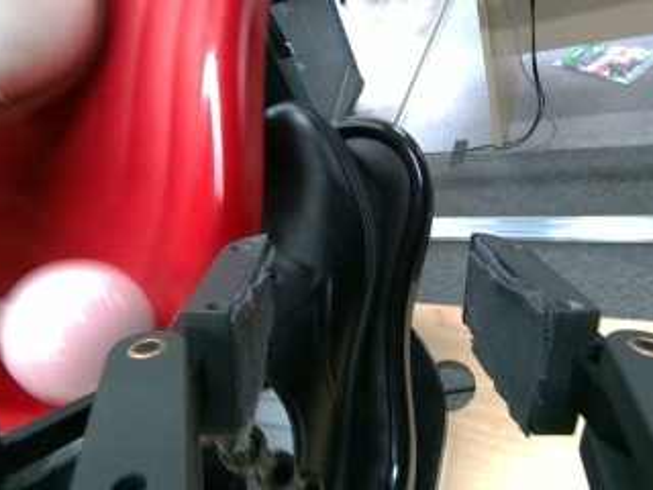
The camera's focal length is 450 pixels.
Going by depth from the camera, is the spot at (315, 354) the nearer one relative to the spot at (539, 458)? Yes or no?
yes
So how far away from us is the spot at (400, 454) in this picture? Tell me briefly.
26.1 cm, roughly.
Work out how far the spot at (451, 327) is from the camera's viewpoint. Tell me briefly.
It's 43.8 cm away.
